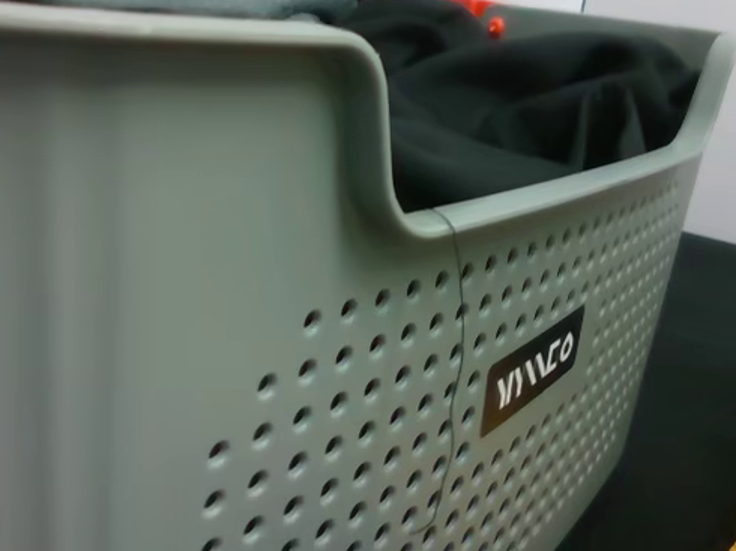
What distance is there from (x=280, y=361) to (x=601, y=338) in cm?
16.8

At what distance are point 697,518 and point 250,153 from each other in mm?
320

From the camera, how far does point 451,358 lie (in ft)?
0.72

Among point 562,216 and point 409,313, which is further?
point 562,216

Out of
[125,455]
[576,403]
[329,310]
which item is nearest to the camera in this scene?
[125,455]

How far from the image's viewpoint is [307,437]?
180 millimetres

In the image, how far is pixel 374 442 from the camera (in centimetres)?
20.0

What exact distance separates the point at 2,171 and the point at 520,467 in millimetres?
191

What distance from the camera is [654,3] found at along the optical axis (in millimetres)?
819

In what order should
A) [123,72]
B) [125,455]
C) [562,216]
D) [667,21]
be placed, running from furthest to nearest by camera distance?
[667,21] → [562,216] → [125,455] → [123,72]

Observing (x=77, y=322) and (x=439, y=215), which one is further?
(x=439, y=215)

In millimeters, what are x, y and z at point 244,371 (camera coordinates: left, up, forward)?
(22, -17, 160)

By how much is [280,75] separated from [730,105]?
753mm

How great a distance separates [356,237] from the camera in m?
0.17

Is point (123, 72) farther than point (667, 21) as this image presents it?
No

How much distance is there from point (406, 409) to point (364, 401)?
17 mm

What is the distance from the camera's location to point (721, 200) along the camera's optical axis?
83.0 centimetres

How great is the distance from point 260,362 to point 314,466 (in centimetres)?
3.3

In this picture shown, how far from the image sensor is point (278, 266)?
0.520 ft

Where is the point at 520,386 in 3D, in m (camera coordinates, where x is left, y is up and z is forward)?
(-0.042, -0.031, 0.252)

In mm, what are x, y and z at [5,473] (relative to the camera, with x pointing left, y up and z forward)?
(52, -29, 134)

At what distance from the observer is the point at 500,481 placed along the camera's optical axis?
0.26 metres

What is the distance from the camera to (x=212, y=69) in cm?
13.3
